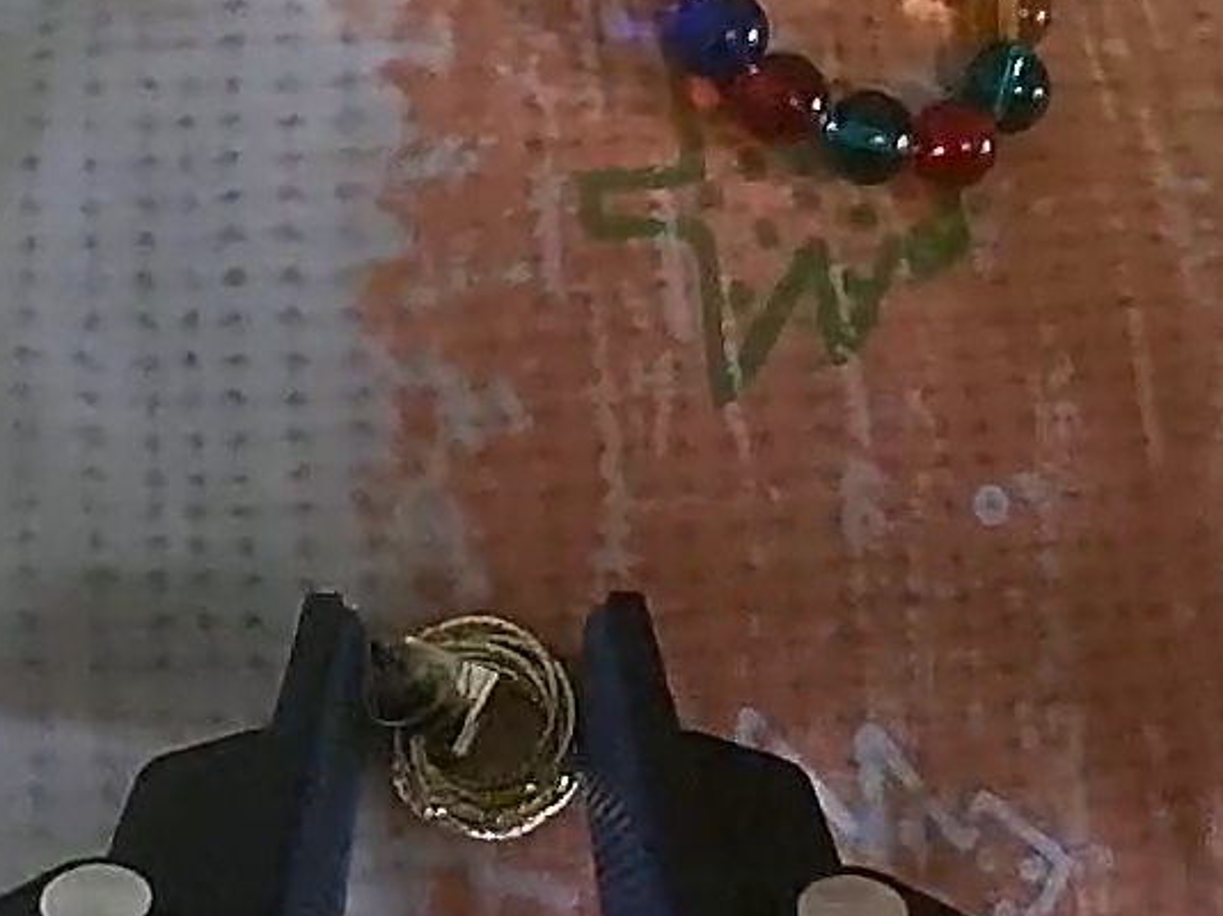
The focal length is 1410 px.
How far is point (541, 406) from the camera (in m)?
0.130
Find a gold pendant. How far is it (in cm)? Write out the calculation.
Location: (475, 699)
Edge pixels: (450, 619), (511, 839)
Span in the image = sqrt((511 - 450)**2 + (839 - 619)**2) = 228 px
Real span ~ 2.1 cm
Depth = focal length * real span / span in the image = 1410 * 2.1 / 228 = 13.0 cm
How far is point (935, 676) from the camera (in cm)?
12.6
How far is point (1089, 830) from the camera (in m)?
0.121
